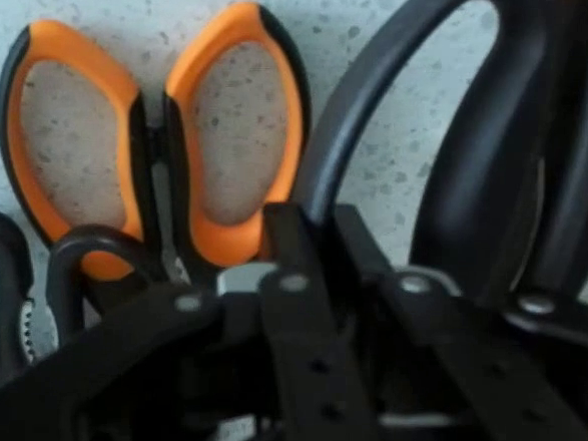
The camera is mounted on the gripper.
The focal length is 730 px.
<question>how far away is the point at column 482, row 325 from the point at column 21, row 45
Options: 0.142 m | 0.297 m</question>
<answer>0.142 m</answer>
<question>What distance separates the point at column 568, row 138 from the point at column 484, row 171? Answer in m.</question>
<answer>0.019 m.</answer>
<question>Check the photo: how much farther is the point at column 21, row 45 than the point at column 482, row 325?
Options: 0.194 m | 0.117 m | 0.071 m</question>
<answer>0.071 m</answer>
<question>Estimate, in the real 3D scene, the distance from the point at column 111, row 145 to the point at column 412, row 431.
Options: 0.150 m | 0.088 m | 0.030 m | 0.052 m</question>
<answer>0.150 m</answer>
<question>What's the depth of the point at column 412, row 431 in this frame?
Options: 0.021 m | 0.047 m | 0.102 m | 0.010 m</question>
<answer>0.102 m</answer>
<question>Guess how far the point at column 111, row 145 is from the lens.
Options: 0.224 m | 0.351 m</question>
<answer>0.224 m</answer>
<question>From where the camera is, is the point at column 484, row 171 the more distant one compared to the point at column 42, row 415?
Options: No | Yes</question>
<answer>Yes</answer>
